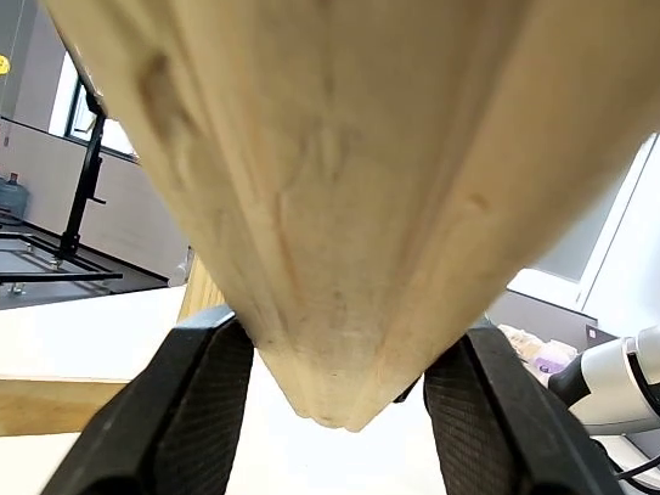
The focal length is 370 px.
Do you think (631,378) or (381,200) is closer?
(381,200)

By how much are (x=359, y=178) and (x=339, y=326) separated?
0.03 m

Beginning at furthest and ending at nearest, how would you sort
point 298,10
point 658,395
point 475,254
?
1. point 658,395
2. point 475,254
3. point 298,10

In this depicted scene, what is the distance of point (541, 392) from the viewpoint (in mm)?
57

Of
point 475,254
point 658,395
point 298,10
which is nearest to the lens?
point 298,10

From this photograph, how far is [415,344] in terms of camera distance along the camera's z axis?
0.07 metres

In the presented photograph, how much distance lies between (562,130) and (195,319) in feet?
0.25

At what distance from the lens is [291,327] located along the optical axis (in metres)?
0.07

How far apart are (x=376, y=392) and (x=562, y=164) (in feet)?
0.21

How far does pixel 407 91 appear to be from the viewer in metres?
0.05

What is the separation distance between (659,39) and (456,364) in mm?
64

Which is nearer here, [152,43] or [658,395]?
[152,43]

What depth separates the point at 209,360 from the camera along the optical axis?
0.217 feet

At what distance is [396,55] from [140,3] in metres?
0.03

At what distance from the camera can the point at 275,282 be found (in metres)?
0.07

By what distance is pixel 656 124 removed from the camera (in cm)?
6.9

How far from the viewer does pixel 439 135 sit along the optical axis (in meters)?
0.06

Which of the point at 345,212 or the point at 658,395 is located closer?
the point at 345,212

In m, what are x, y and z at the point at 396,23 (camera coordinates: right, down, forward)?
(0.008, -0.026, 0.045)

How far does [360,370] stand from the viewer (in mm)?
83

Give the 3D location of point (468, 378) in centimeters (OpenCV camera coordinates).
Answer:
(2.5, 2.4, 6.4)

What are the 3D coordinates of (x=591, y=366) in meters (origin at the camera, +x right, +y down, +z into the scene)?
(0.227, 0.103, 0.303)

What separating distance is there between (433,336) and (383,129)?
1.42 inches
